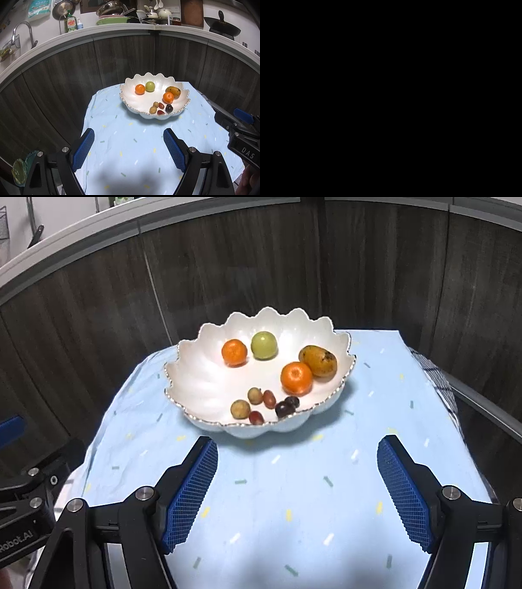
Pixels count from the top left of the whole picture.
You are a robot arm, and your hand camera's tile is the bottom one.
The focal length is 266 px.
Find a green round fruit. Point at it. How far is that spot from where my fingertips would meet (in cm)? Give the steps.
Where the fingertips would meet: at (299, 440), depth ≈ 12.9 cm
Green round fruit: at (264, 345), depth ≈ 44.6 cm
Ahead = object depth - fingertip depth = 44.6 - 12.9 = 31.7 cm
Right of the fingertips ≈ -5.6 cm
Down from the fingertips ≈ -7.5 cm
Straight-line distance = √(ahead² + right² + down²) = √(31.7² + (-5.6)² + (-7.5)²) = 33.1 cm
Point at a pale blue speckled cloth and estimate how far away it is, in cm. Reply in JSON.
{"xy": [293, 502], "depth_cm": 26.1}
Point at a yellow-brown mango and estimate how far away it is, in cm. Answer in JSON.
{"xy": [318, 362], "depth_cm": 37.1}
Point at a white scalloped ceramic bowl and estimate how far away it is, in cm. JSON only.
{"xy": [203, 381], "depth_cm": 41.6}
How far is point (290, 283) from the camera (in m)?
0.687
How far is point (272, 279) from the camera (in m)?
0.654
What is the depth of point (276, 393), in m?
0.395
